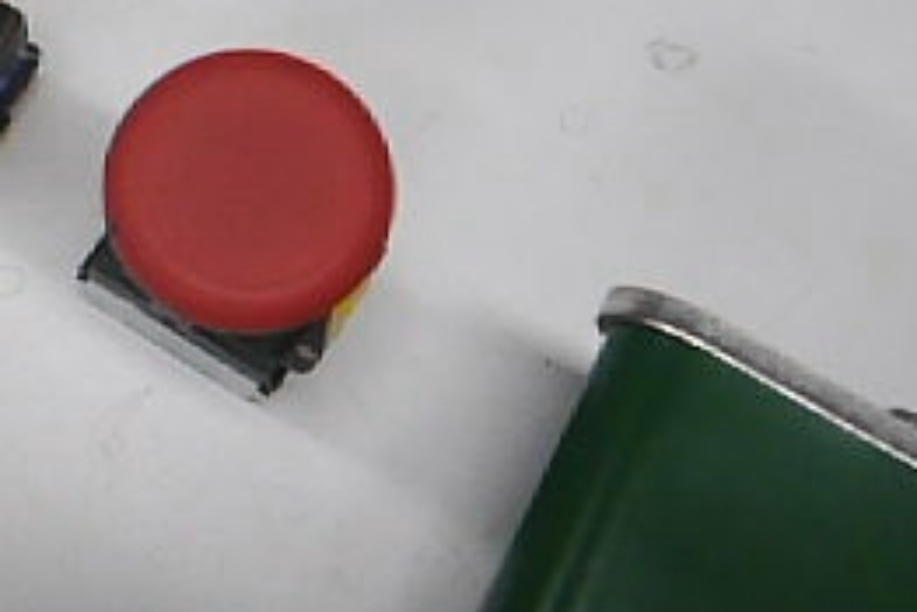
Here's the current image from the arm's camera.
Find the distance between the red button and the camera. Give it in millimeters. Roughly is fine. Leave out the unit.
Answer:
223
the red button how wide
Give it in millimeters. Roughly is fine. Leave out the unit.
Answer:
37
